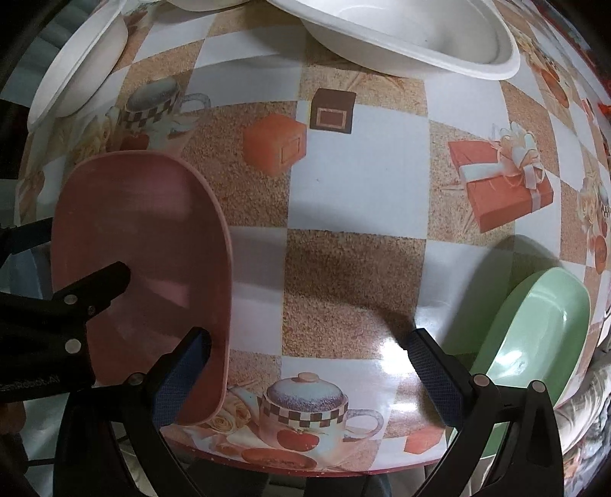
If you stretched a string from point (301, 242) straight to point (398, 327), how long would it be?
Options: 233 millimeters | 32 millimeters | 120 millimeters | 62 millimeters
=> 62 millimeters
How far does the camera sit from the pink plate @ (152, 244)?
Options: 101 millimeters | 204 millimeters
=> 101 millimeters
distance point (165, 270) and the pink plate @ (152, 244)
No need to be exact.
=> 15 millimeters
